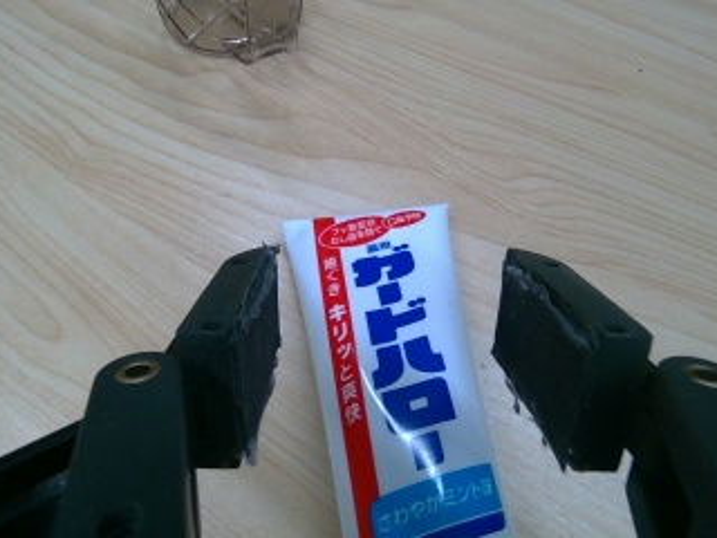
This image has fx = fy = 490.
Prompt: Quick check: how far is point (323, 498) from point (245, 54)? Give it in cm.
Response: 19.6 cm

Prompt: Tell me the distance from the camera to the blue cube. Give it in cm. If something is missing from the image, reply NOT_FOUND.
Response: NOT_FOUND

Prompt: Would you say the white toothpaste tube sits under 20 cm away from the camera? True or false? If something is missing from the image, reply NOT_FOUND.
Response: True

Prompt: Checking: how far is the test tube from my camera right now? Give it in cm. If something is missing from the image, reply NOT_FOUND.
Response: NOT_FOUND

